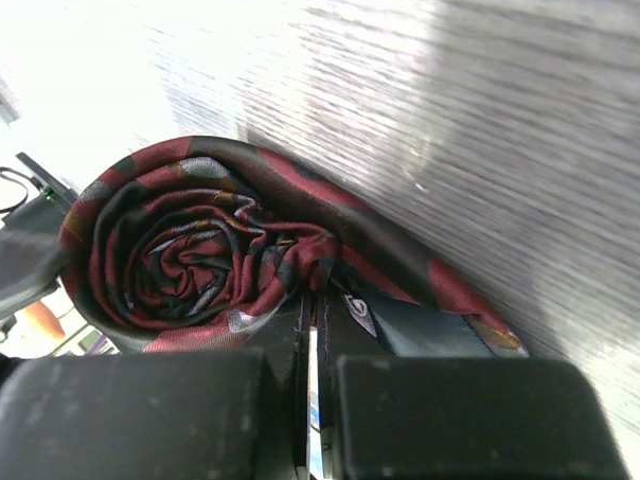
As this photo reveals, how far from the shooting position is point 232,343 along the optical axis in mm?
111

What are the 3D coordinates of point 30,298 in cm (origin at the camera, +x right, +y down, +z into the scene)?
(-6.8, 1.4, 9.8)

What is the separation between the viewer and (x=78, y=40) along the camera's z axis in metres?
0.162

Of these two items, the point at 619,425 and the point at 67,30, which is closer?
the point at 619,425

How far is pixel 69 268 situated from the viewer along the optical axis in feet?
0.382

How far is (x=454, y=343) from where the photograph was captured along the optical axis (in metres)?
0.099

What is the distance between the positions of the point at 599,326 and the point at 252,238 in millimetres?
88

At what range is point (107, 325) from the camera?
0.121m

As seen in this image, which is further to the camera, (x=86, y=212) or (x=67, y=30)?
(x=67, y=30)

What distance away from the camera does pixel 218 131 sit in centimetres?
13.3

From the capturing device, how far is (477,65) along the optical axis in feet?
0.207

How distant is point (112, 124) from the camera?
201 millimetres

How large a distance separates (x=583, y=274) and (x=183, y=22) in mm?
109

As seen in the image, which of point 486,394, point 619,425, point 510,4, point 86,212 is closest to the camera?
point 486,394

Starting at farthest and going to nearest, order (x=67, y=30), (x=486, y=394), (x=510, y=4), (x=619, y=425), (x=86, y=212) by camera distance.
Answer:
(x=67, y=30), (x=86, y=212), (x=619, y=425), (x=510, y=4), (x=486, y=394)

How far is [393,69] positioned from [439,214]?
0.033 m

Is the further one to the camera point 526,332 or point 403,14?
point 526,332

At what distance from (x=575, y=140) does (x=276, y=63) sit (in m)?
0.064

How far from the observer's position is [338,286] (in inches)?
4.66

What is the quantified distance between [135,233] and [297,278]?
0.053 m

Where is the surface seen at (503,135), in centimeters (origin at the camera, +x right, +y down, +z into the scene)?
(3.0, -1.7, 6.8)

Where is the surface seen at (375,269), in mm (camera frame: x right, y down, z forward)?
(15, 8, 109)

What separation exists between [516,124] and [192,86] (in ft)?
0.318
